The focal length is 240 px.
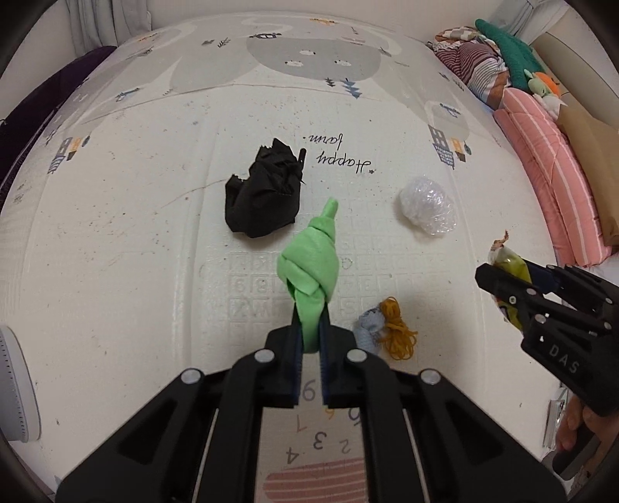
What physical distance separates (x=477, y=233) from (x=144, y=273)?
48.3cm

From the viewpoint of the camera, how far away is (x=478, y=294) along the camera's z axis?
285 mm

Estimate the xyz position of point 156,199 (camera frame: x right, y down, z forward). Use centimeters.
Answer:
(-20.6, -6.8, 26.0)

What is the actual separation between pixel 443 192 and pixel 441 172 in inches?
4.71

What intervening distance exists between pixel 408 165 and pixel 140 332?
0.438m

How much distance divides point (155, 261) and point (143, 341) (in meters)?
0.096

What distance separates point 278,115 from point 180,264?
0.267 meters

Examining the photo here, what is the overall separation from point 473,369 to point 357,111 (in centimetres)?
45.8

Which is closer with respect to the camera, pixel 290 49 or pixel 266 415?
pixel 266 415

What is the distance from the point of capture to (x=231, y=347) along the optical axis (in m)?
0.222

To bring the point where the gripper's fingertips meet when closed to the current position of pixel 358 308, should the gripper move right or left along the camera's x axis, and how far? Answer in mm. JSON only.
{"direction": "right", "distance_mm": 52}

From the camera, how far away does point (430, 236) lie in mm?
303

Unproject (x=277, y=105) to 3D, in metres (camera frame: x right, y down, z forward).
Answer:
(-0.057, -0.244, 0.342)

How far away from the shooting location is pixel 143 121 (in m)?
0.302

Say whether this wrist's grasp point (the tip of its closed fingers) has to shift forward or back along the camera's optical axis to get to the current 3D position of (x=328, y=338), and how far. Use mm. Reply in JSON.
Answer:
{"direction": "back", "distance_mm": 44}

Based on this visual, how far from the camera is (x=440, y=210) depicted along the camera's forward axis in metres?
0.259

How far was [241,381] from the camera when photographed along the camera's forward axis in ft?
0.213

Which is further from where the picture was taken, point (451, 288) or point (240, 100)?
point (240, 100)

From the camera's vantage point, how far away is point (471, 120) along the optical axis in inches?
18.27

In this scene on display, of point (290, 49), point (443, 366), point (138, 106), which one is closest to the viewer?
point (443, 366)

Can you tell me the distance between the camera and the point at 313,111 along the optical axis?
1.140 ft

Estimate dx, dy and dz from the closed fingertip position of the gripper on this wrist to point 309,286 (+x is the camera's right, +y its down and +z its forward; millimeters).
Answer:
(-1, -19, -25)

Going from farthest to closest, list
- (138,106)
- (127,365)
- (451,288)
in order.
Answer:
1. (138,106)
2. (451,288)
3. (127,365)

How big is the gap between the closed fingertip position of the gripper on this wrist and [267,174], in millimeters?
128

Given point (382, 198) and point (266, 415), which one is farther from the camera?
point (382, 198)

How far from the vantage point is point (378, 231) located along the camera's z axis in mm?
293

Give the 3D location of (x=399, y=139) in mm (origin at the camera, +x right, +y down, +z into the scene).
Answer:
(150, -189, 355)
